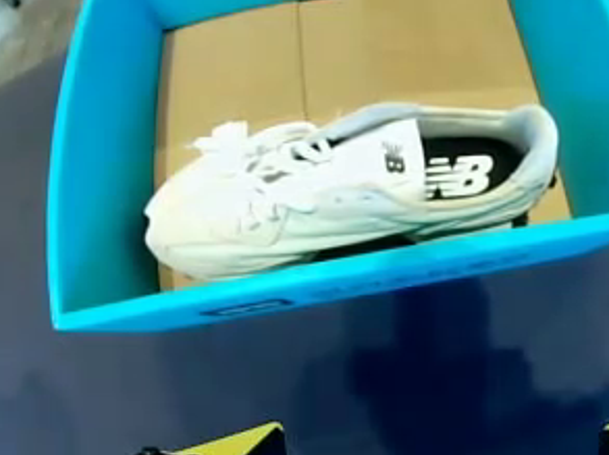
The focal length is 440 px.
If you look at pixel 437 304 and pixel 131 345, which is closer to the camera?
pixel 437 304

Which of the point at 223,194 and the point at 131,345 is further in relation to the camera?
the point at 131,345

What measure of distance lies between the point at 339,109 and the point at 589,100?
0.666ft

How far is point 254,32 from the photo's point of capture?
39.9cm

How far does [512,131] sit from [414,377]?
0.196m

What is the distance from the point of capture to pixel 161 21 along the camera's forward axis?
0.401 m

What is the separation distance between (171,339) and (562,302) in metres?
0.329

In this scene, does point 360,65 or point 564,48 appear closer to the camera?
point 564,48

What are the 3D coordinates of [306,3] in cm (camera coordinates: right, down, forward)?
(-1.3, -22.2, 40.0)

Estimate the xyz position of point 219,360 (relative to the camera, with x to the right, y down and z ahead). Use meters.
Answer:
(-0.074, 0.104, 0.342)

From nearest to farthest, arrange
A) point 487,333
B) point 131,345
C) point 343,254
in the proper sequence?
point 343,254, point 487,333, point 131,345

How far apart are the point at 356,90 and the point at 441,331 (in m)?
0.216

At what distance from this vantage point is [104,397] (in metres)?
0.354

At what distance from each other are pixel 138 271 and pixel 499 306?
0.962ft

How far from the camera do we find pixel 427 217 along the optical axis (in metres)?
0.239

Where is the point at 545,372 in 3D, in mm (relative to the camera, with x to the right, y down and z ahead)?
(188, 117, 296)

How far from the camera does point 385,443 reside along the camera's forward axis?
307 mm

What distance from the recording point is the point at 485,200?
238mm

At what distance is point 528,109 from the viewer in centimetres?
22.5

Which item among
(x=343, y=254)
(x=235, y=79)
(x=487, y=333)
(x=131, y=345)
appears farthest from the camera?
(x=235, y=79)

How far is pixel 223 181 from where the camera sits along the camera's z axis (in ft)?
0.935

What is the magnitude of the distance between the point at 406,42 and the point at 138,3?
0.258 m

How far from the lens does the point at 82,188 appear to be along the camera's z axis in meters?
0.275
